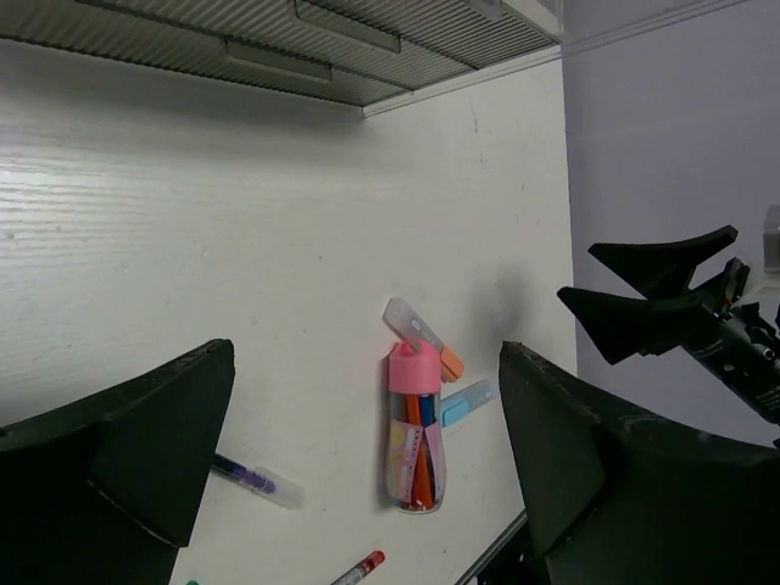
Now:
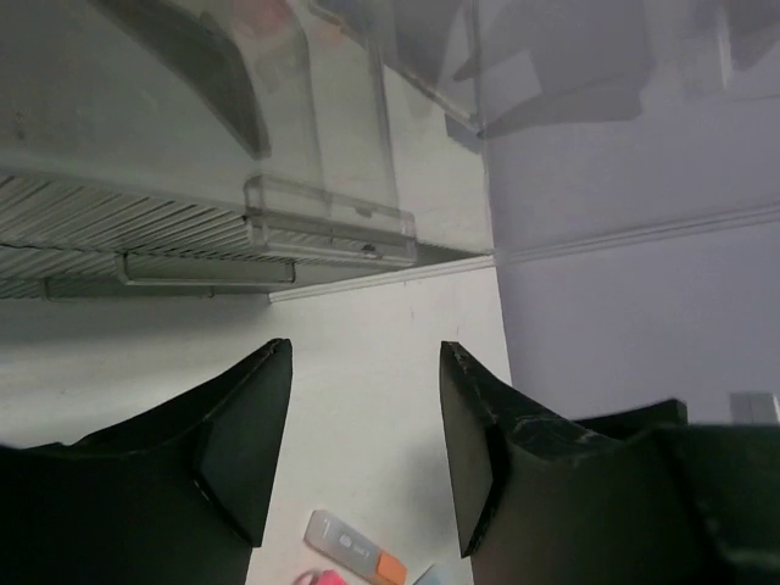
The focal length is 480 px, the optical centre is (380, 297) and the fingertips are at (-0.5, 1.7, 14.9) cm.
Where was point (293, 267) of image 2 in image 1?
[398, 41]
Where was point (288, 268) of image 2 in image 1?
[395, 41]
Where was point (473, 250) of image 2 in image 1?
[546, 29]
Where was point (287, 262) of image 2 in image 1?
[394, 35]
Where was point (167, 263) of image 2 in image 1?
[319, 17]
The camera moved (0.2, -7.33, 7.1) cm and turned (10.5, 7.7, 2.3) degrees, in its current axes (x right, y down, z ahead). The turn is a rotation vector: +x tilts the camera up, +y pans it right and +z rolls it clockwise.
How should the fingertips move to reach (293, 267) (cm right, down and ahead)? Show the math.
Match in image 1: (398, 41)
Lens distortion: small
With the camera's turn undone = (398, 41) rotated by (-10.5, -7.7, -2.3) degrees = (326, 145)
Disparity in y = 145 - 267 = -122 px
Pixels from centre = 145 - 297 = -152 px
Depth = (focal length * move down - pixels from centre * move ahead) / disparity = (480 * (-7.33) - (-152) * 7.1) / (-122) = (-3518.4 - (-1079.2)) / (-122) = -2439.2 / (-122) = 20.0 cm
Right of the camera = (x - centre x) * depth / focal length = (293 - 380) * 20.0 / 480 = -3.6 cm
Down from the camera = (y - centre y) * depth / focal length = (267 - 297) * 20.0 / 480 = -1.2 cm
Offset = (right, down, depth) - fingertips = (-3.6, -1.2, 20.0) - (-0.5, 1.7, 14.9) = (-3.1, -2.9, 5.1) cm
Is that point where the fingertips would close? no
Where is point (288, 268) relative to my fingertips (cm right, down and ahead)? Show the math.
Match in image 1: (395, 41)
Lens distortion: small
With the camera's turn undone = (395, 41) rotated by (-10.5, -7.7, -2.3) degrees = (324, 145)
Disparity in y = 145 - 268 = -123 px
Pixels from centre = 145 - 297 = -152 px
Depth = (focal length * move down - pixels from centre * move ahead) / disparity = (480 * (-7.33) - (-152) * 7.1) / (-123) = (-3518.4 - (-1079.2)) / (-123) = -2439.2 / (-123) = 19.8 cm
Right of the camera = (x - centre x) * depth / focal length = (288 - 380) * 19.8 / 480 = -3.8 cm
Down from the camera = (y - centre y) * depth / focal length = (268 - 297) * 19.8 / 480 = -1.2 cm
Offset = (right, down, depth) - fingertips = (-3.8, -1.2, 19.8) - (-0.5, 1.7, 14.9) = (-3.3, -2.9, 4.9) cm
Is that point where the fingertips would close? no
